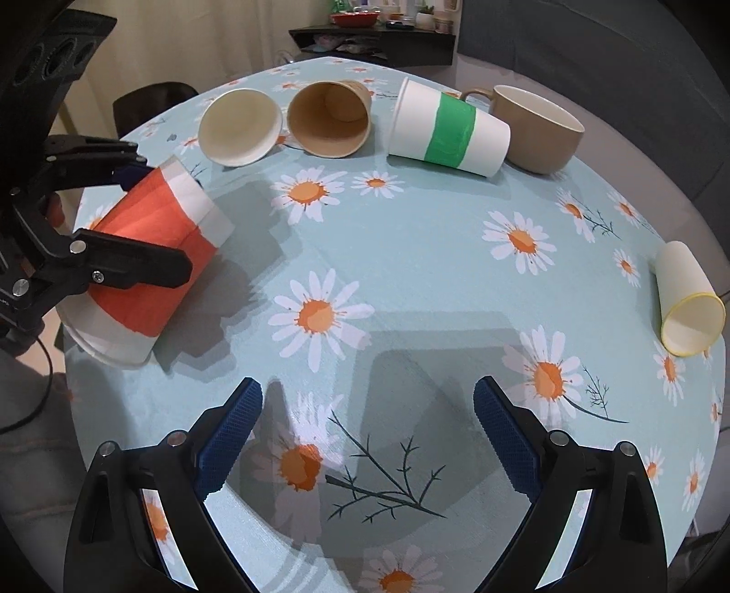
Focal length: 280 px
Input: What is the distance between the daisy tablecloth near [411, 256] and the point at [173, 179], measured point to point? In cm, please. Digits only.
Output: 13.6
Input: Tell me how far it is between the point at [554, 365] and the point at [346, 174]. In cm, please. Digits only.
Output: 19.8
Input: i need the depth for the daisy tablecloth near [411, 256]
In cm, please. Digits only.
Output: 16.5
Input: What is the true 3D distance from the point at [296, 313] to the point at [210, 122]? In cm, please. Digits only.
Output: 18.6
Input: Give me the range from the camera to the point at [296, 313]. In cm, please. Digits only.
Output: 14.6
